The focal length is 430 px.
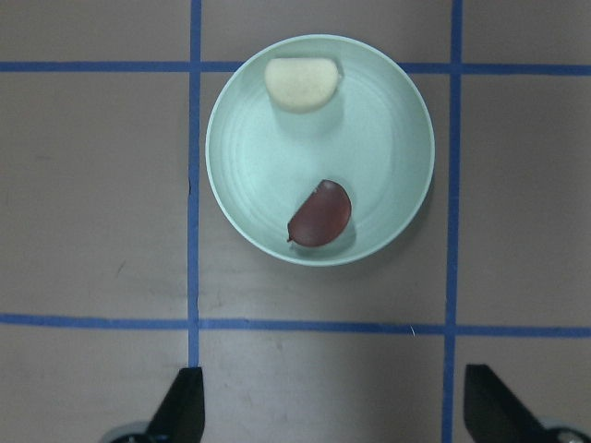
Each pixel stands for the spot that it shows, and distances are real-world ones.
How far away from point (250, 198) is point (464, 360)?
250 mm

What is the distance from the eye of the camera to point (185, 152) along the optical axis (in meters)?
0.401

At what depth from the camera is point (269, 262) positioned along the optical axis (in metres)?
0.402

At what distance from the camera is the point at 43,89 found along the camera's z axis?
0.404 meters

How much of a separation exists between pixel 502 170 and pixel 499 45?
114mm

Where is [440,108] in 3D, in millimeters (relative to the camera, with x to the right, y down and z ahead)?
(129, -103, 393)

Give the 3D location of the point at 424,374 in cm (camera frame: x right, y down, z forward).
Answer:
(11.7, 14.4, 40.0)

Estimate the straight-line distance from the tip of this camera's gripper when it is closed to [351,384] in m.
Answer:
0.263

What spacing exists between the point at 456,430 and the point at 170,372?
0.906ft

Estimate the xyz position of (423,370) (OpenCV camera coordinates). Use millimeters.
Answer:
(116, 141, 400)

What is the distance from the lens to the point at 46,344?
412mm

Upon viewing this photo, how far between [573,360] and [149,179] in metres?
0.432

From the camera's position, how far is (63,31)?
1.318ft

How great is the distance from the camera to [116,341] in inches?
16.11

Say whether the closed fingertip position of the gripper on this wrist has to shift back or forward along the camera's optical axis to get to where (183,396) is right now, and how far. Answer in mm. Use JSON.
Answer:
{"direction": "back", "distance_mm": 36}

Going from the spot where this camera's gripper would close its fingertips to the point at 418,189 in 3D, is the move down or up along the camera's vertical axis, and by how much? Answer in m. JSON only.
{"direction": "up", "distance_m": 0.086}

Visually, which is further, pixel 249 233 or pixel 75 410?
pixel 75 410

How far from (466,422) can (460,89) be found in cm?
32.4

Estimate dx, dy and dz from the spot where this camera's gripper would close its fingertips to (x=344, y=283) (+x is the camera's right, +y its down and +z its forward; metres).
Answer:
(0.031, 0.001, 0.240)

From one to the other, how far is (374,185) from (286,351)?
176mm

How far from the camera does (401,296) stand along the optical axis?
399 mm

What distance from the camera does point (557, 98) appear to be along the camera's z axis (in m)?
0.389

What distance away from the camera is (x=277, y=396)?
405 mm
